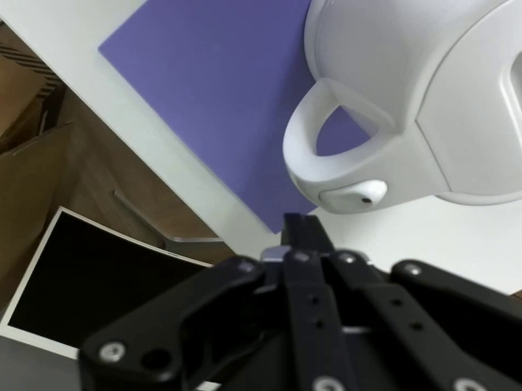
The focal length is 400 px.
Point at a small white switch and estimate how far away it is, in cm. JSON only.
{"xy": [352, 199], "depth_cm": 21.8}
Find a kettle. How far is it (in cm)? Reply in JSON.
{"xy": [447, 72], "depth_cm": 17.5}
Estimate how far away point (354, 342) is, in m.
0.09
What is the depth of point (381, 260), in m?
0.49
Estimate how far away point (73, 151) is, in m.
1.16
